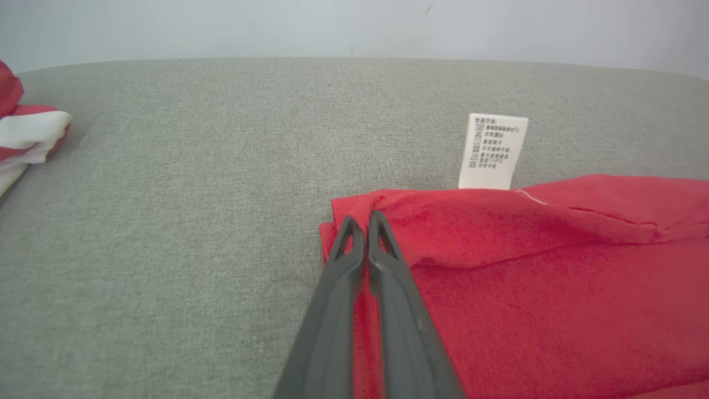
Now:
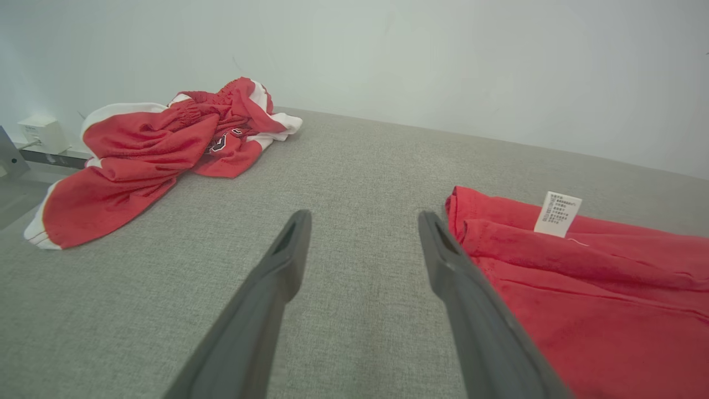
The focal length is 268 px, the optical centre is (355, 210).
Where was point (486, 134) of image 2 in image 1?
[417, 47]
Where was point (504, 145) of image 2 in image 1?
[432, 81]
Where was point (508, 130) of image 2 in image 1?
[444, 37]
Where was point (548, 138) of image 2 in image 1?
[493, 42]
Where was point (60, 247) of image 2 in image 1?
out of view
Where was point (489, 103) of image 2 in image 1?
[415, 0]
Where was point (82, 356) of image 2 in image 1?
out of view
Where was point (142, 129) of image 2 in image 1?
out of view
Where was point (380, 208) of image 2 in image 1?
[198, 304]
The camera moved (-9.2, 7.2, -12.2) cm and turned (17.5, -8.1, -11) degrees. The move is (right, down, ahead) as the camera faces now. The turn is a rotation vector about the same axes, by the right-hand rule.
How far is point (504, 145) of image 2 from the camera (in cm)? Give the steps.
Same point in image 1: (432, 81)
Lens distortion: small
Corrected for the turn = (432, 81) rotated by (-17.5, 8.1, 11) degrees = (482, 186)
Shift in y = 186 - 145 = 41 px
Pixels from centre = 186 - 210 = -24 px
Depth = (focal length · move down - pixels from centre · move ahead) / shift = (268 · 7.2 - (-24) · (-12.2)) / 41 = (1929.6 - 292.8) / 41 = 1636.8 / 41 = 39.9 cm
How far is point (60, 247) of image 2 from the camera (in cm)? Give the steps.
Same point in image 1: out of view, so can't triangulate
Estimated depth ≈ 19.0 cm
